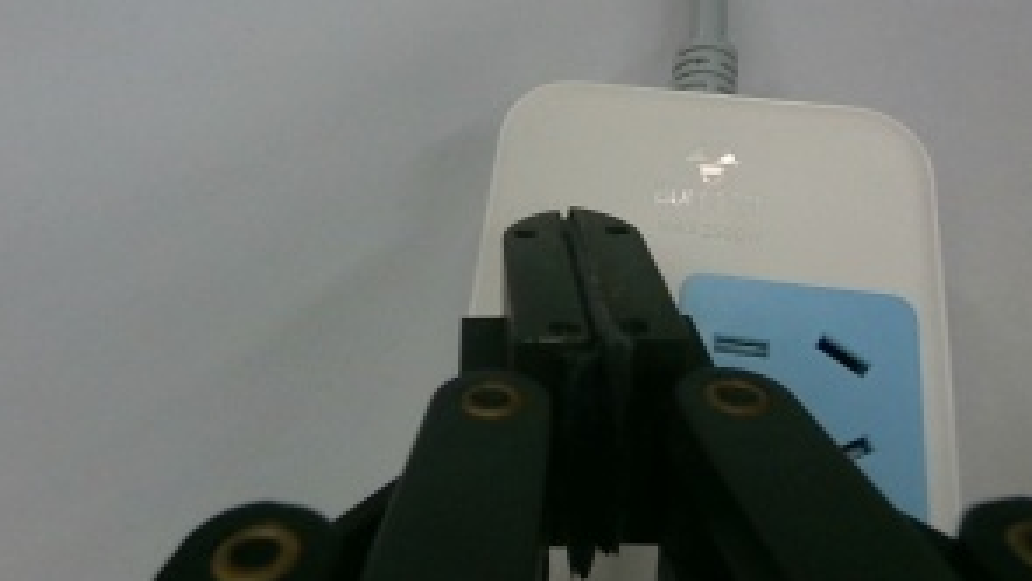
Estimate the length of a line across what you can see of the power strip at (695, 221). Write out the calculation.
Physical size ≈ 7.5 cm
Edges: (503, 133), (945, 336)
Size in pixels = √((945 − 503)² + (336 − 133)²) = 486 px
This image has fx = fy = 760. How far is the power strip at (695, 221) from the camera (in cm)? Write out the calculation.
Distance from the camera = focal length × physical size / size in pixels = 760 × 7.5 / 486 = 11.7 cm
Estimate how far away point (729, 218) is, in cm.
12.0
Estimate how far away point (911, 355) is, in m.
0.110
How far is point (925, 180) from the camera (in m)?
0.122
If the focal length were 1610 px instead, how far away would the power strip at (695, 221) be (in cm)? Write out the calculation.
Distance from the camera = focal length × physical size / size in pixels = 1610 × 7.5 / 486 = 24.8 cm
